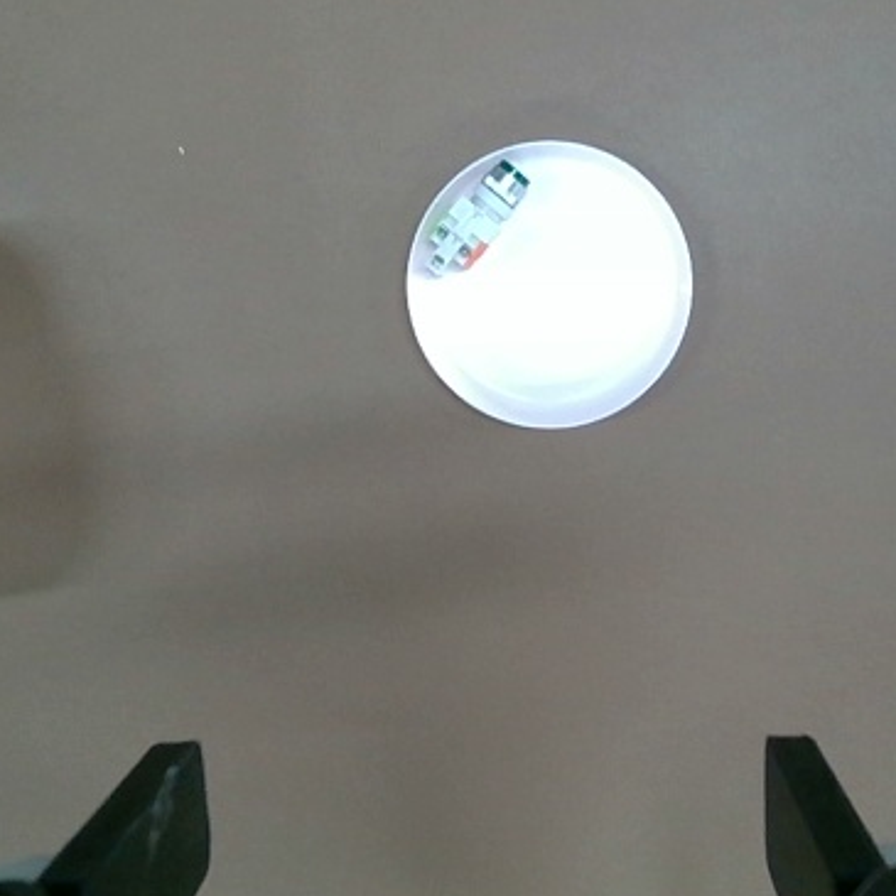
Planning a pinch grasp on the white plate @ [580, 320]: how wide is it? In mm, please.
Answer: 185
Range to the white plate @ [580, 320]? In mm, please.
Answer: 630
